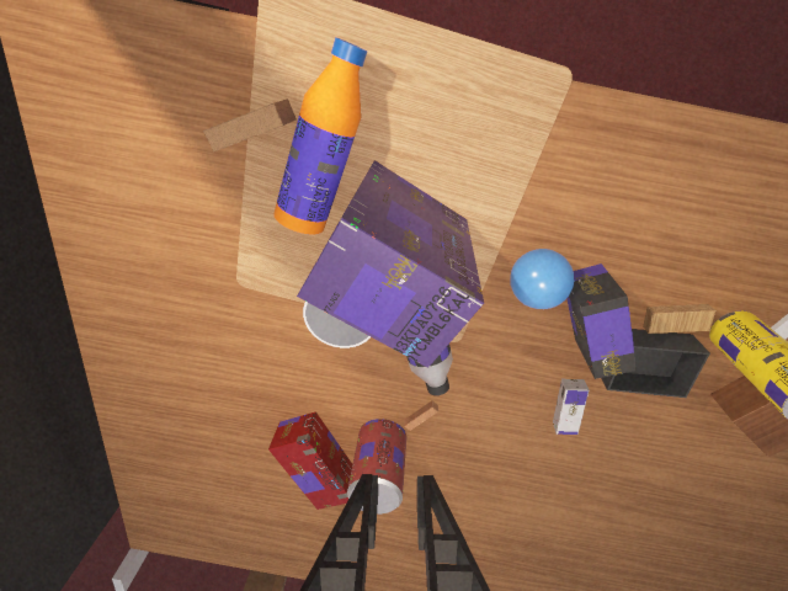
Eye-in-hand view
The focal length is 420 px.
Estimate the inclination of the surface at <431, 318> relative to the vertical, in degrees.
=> 90°
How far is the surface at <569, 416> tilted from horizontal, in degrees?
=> 0°
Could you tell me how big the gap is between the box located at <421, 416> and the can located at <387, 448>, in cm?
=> 1.1 cm
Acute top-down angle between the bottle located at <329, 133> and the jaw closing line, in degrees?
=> 69°
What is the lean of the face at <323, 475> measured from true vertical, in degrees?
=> 89°
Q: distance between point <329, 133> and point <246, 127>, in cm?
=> 8.1 cm
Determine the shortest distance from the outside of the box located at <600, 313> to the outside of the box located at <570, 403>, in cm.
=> 6.4 cm
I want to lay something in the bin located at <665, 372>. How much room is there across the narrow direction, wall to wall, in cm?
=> 6.5 cm
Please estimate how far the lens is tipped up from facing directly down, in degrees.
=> 30°
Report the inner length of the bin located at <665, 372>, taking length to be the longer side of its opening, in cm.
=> 9.2 cm
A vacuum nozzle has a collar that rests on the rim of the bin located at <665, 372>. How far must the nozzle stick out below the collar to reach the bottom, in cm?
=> 3.6 cm
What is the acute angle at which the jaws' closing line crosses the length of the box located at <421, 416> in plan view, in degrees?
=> 47°
